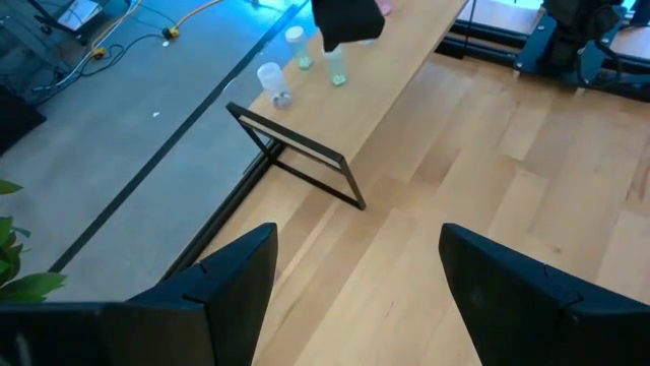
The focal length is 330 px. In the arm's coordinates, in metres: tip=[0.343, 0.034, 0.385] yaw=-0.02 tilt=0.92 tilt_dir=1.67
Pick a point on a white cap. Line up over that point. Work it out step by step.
White cap: at (295, 34)
Where the gripper would land: (380, 355)
Offset right in the picture ≈ -0.086 m
Offset up in the picture ≈ 0.393 m
Picture right, in the arm's axes = (cos(yaw), sin(yaw)) = (cos(-0.02), sin(-0.02)) = (1.000, -0.020)
Picture up, in the arm's axes = (-sin(yaw), cos(yaw)) = (0.020, 1.000)
Move = offset right × picture right + offset up × picture up = -0.086 × (1.000, -0.020) + 0.393 × (0.020, 1.000) = (-0.078, 0.395) m
Goal = tip + move = (0.343, 0.034) + (-0.078, 0.395) = (0.265, 0.429) m
Distance to move = √((-0.078)² + 0.395²) = 0.403 m
Lined up already (within 0.02 m)? 0.403 ≥ 0.02, so no
